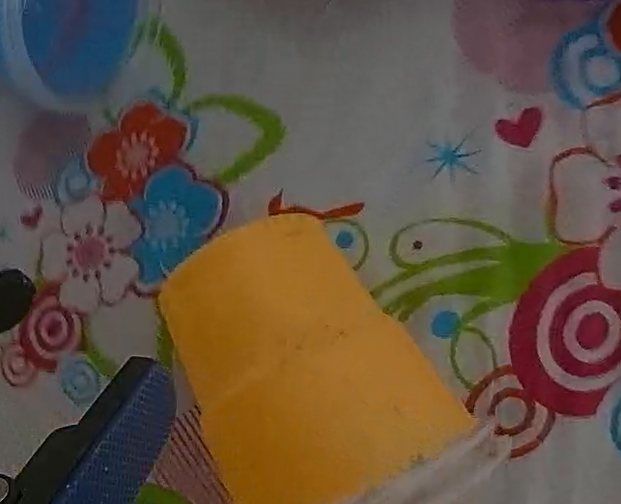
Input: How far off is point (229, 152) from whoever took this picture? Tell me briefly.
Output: In camera coordinates, point (229, 152) has a depth of 20.2 cm.
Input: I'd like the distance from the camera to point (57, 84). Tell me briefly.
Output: The depth of point (57, 84) is 18.3 cm.
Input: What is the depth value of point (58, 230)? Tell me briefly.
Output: From the lens, point (58, 230) is about 20.8 cm away.
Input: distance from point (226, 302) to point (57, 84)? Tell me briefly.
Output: distance from point (226, 302) to point (57, 84) is roughly 10.0 cm
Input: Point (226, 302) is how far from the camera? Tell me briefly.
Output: The camera sees point (226, 302) at a depth of 14.7 cm.
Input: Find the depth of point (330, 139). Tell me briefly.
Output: The photo places point (330, 139) at a depth of 19.8 cm.
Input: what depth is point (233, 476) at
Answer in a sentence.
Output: From the look of it, point (233, 476) is 13.3 cm from the camera.
